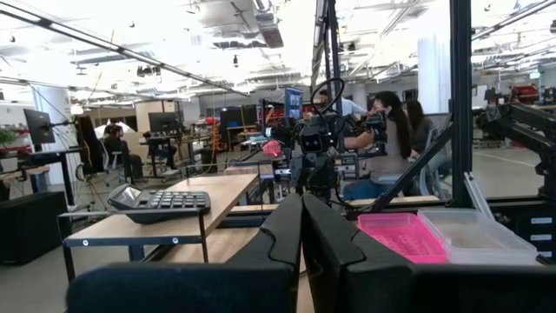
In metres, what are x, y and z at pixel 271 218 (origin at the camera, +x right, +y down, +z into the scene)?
(-0.002, 0.017, 0.082)

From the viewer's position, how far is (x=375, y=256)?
61 millimetres

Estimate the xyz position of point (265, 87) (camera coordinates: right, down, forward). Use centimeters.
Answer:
(-26.0, -128.1, 503.0)

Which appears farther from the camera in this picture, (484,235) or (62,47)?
(62,47)

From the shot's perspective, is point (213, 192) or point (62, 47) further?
point (62, 47)

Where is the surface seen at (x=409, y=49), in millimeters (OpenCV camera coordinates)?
(2181, -1836, 4701)

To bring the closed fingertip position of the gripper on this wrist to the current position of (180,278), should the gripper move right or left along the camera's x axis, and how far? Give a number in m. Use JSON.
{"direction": "left", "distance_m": 0.022}

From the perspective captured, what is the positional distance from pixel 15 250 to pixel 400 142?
3.75 m

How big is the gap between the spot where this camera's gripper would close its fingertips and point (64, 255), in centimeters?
43.7

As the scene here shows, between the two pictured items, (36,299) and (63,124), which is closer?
(36,299)

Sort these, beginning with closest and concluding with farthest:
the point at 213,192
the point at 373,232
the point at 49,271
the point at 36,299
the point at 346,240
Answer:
the point at 346,240
the point at 213,192
the point at 373,232
the point at 36,299
the point at 49,271

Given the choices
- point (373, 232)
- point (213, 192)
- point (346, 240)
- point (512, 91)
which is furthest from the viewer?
point (512, 91)

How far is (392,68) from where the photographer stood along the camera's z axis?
190.75 inches

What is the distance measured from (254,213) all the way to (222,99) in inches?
178.59

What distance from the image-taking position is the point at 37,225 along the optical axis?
2991 mm

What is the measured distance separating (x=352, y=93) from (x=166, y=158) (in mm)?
3377

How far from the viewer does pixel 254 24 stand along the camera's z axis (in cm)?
456.8

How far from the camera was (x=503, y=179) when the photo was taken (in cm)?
324.6

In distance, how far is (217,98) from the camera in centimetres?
510.1

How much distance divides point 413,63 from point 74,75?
18.997ft

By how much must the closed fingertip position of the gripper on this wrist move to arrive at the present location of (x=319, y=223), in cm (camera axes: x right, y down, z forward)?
(0.1, -0.1, -3.0)

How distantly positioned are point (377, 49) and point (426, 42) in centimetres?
77.1

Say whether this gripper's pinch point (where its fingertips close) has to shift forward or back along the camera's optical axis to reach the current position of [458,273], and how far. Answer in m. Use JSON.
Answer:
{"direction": "back", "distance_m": 0.075}

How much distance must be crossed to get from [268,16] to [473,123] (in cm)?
398.9

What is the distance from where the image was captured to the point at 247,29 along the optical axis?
15.294ft

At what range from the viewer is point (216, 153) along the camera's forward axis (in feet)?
15.20

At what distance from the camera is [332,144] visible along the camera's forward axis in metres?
0.61
